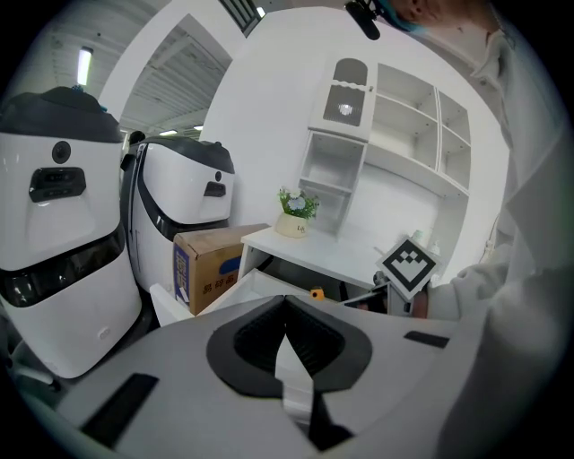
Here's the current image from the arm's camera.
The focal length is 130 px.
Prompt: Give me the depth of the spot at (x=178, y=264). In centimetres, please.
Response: About 39 cm from the camera.

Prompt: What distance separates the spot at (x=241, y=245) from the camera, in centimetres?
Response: Looks like 52 cm.

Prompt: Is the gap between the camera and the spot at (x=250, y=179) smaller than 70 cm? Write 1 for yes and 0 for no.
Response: 0

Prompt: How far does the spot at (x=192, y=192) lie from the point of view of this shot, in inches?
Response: About 21 in.

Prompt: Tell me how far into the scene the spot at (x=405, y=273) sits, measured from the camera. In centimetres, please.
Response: 13 cm, roughly.

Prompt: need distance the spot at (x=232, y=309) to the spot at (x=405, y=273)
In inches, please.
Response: approx 7 in

